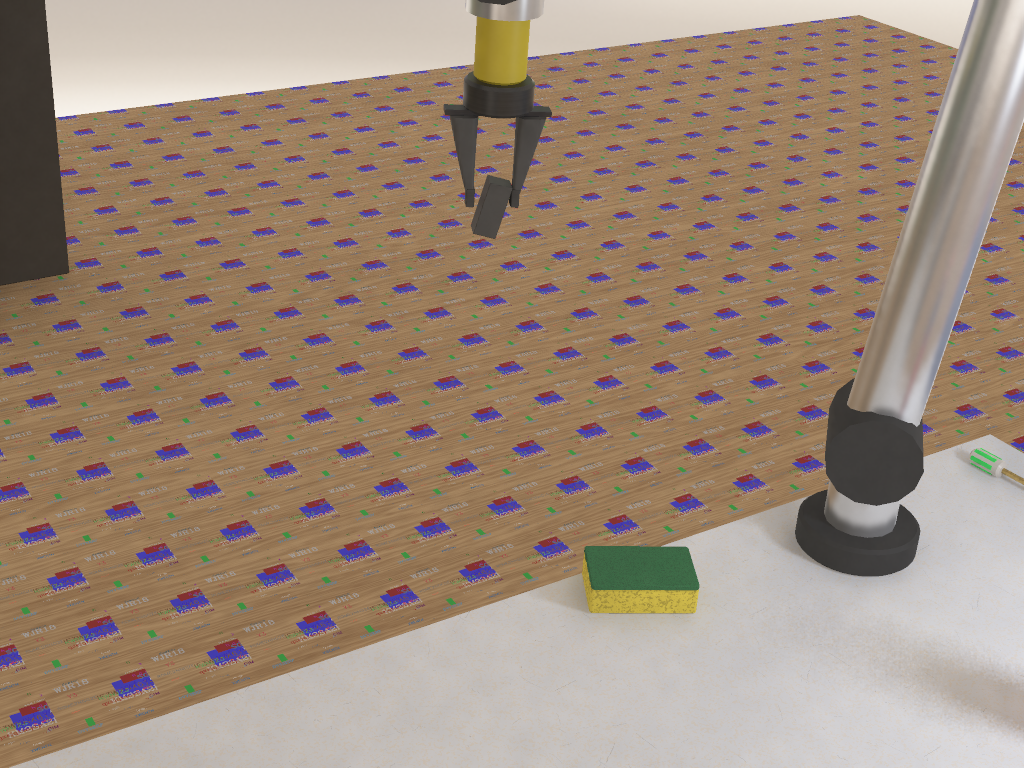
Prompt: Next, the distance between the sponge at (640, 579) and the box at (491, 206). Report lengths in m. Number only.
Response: 0.42

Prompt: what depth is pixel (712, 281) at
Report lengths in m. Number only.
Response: 4.49

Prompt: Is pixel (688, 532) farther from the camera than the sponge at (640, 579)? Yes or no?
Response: Yes.

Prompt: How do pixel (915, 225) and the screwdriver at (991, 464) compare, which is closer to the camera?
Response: pixel (915, 225)

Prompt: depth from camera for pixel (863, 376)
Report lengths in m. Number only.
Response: 1.59

